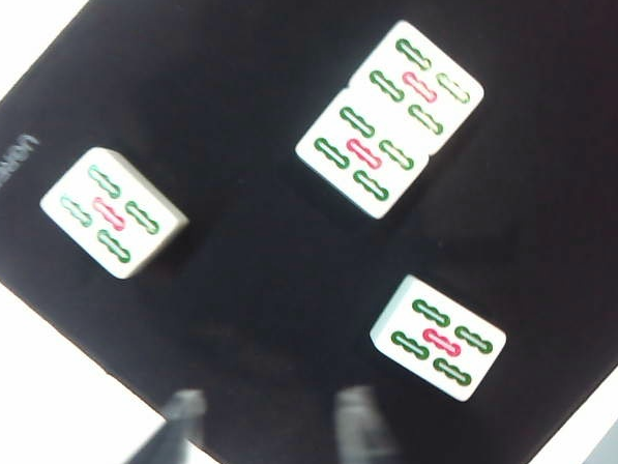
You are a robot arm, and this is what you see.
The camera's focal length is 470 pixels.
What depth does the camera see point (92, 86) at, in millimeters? Roughly 206 millimeters.
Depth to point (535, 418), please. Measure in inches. Roughly 8.5 inches.
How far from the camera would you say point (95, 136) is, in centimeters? Roughly 20.7 centimeters.
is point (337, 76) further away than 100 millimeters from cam Yes.
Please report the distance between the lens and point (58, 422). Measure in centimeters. Roughly 21.7 centimeters.
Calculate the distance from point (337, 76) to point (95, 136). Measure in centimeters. Roughly 10.9 centimeters.
